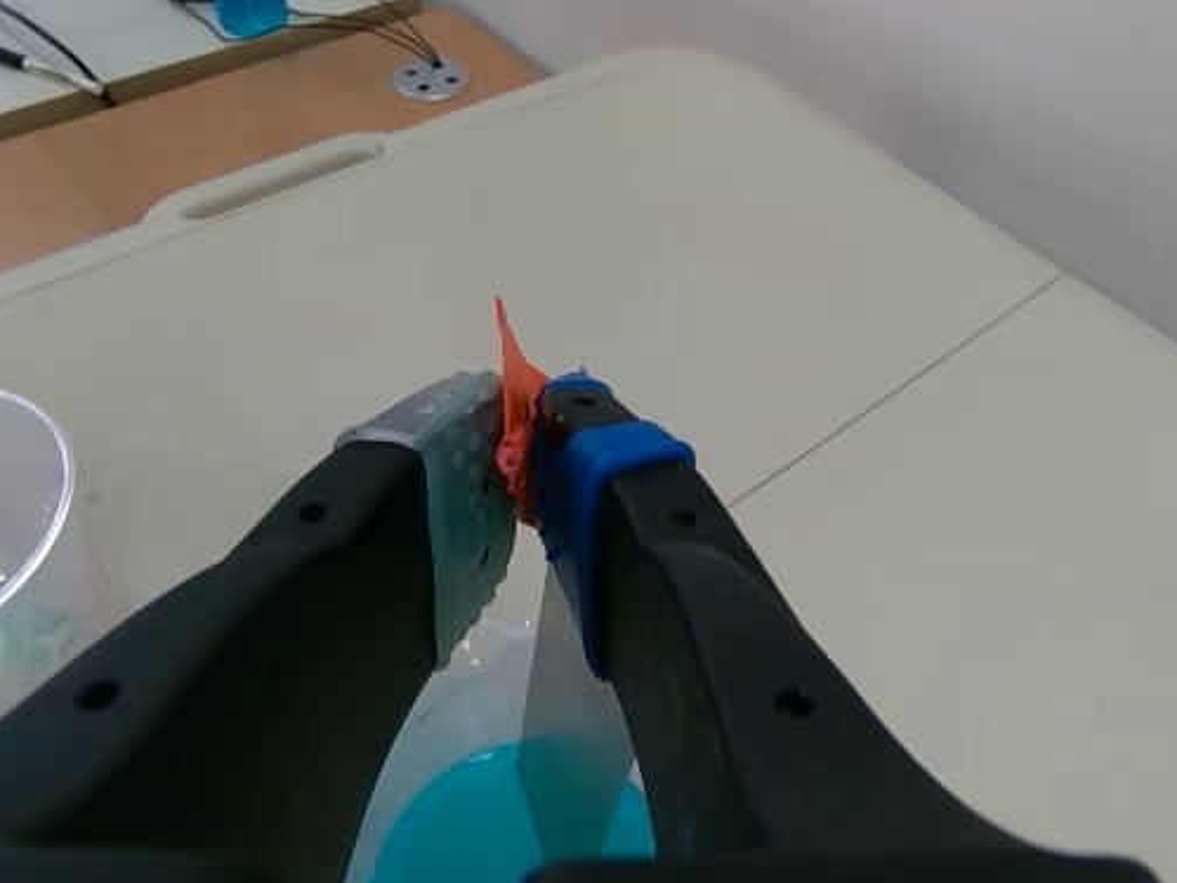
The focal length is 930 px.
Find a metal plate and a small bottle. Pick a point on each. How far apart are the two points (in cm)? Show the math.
Metal plate: at (442, 81), depth ≈ 90.4 cm
Small bottle: at (241, 3), depth ≈ 90.0 cm
Offset in the image plane ≈ 21.2 cm
Depth offset = 90.4 - 90.0 = 0.4 cm
Total distance = √(offset in the image plane² + depth offset²) = √(21.2² + 0.4²) = 21.2 cm
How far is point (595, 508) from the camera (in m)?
0.10
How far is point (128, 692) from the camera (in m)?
0.06
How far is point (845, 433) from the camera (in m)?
0.37
